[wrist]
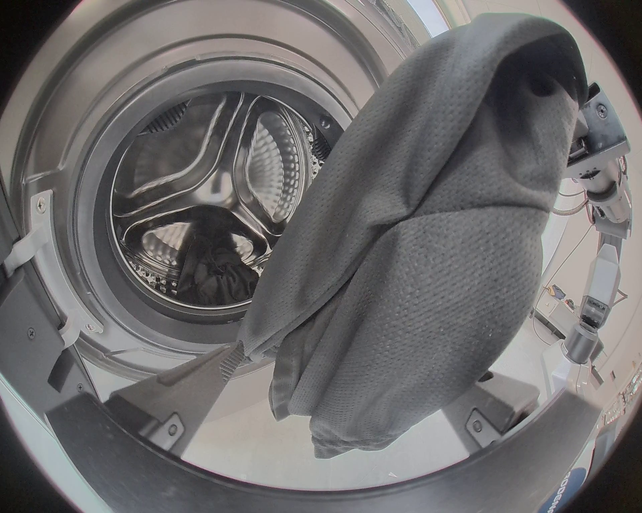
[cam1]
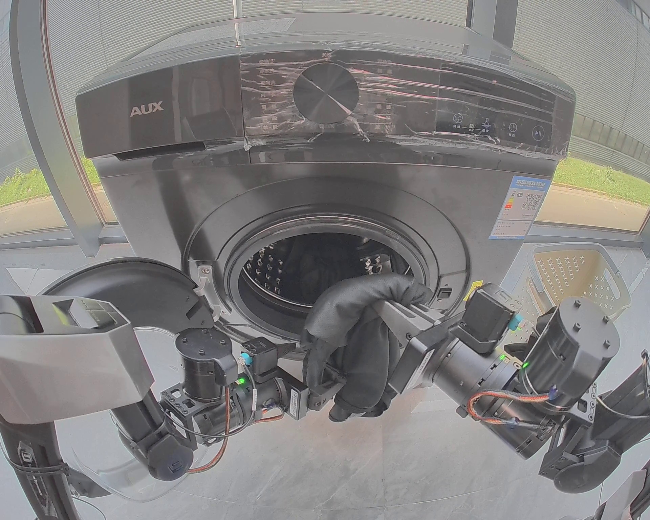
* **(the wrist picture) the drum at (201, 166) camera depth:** 0.29 m
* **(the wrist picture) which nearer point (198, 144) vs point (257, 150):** point (198, 144)
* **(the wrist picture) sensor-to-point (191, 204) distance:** 0.32 m
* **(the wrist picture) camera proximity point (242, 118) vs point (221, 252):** point (242, 118)
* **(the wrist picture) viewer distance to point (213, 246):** 0.40 m
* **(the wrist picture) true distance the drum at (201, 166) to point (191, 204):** 0.09 m
